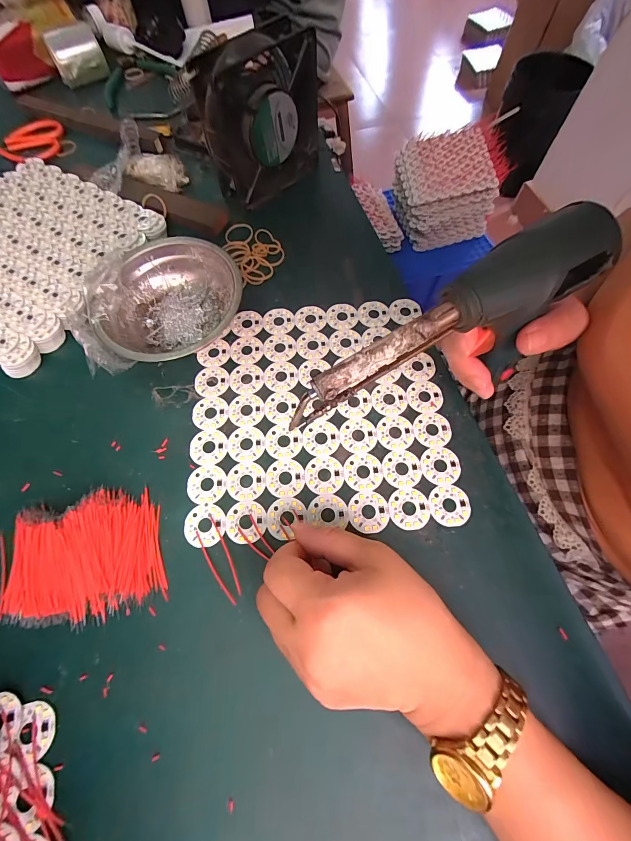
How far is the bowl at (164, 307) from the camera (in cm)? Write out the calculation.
Endpoints: (85, 299), (241, 299)
True size ~ 14.2 cm
Size in pixels = 241 - 85 = 156 px
Focal length ~ 330 px
Distance = focal length * true size / size in pixels = 330 * 14.2 / 156 = 30.0 cm
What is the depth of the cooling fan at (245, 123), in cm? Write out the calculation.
Endpoints: (252, 29), (252, 207)
True size ~ 18.6 cm
Size in pixels = 207 - 29 = 178 px
Distance = focal length * true size / size in pixels = 330 * 18.6 / 178 = 34.5 cm
